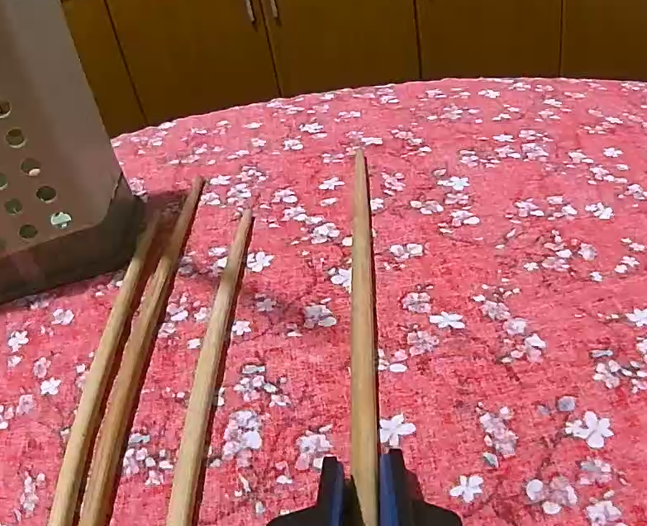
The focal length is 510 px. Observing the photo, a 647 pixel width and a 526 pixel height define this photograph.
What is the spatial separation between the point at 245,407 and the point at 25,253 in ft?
0.441

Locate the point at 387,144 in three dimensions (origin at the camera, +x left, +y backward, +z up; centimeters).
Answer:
(-3.2, -25.6, 6.1)

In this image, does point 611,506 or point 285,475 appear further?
point 285,475

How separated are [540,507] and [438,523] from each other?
4.2 centimetres

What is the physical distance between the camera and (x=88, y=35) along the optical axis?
1133 mm

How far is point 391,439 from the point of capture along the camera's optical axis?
0.130 m

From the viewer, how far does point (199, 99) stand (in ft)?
4.262

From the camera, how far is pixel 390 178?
22.9 centimetres

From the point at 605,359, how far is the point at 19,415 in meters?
0.202

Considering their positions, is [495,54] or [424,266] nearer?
[424,266]

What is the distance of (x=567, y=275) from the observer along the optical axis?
166mm

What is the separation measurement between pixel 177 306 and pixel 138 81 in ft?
4.102

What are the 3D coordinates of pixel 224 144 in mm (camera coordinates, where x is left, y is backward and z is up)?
(57, -283, 68)

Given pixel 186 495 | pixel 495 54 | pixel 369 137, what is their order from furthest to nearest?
pixel 495 54, pixel 369 137, pixel 186 495

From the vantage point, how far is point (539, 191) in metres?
0.208

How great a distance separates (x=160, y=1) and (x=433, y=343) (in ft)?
4.127

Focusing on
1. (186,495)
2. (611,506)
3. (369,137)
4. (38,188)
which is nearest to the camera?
(611,506)

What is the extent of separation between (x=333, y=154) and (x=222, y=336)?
12.2 centimetres

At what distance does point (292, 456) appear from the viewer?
0.131 meters

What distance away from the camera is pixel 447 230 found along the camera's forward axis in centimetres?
19.5

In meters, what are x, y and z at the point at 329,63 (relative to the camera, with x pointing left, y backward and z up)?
(-0.008, -1.270, 0.527)

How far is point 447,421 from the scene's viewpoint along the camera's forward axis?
13.1 cm

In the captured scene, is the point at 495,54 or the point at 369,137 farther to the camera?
the point at 495,54
